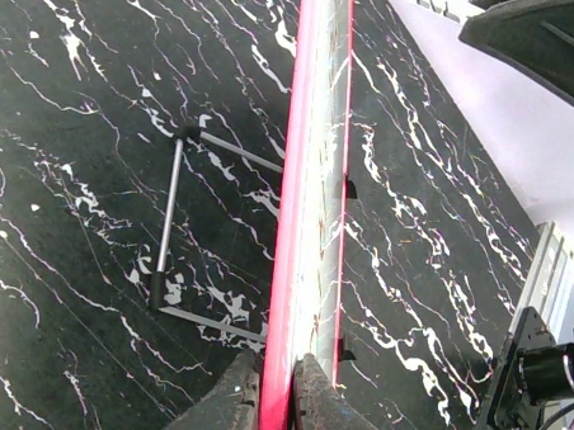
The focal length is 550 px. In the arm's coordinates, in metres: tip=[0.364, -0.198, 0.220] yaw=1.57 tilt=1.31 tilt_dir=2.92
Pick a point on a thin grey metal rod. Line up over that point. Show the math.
Thin grey metal rod: at (175, 312)
Spot straight below the gripper: (41, 427)
Gap right in the picture ≈ 0.076 m
Gap up in the picture ≈ 0.082 m
Picture right, in the arm's axes = (cos(yaw), sin(yaw)) = (cos(1.57), sin(1.57)) = (0.001, 1.000)
Picture up, in the arm's axes = (-sin(yaw), cos(yaw)) = (-1.000, 0.001)
Move = gap right * picture right + gap up * picture up = 0.076 * (0.001, 1.000) + 0.082 * (-1.000, 0.001) = (-0.082, 0.076) m
Target = tip + move = (0.364, -0.198) + (-0.082, 0.076) = (0.282, -0.122) m
Distance to move = sqrt((-0.082)^2 + 0.076^2) = 0.112 m
Already lined up (within 0.02 m)? 0.112 >= 0.02, so no
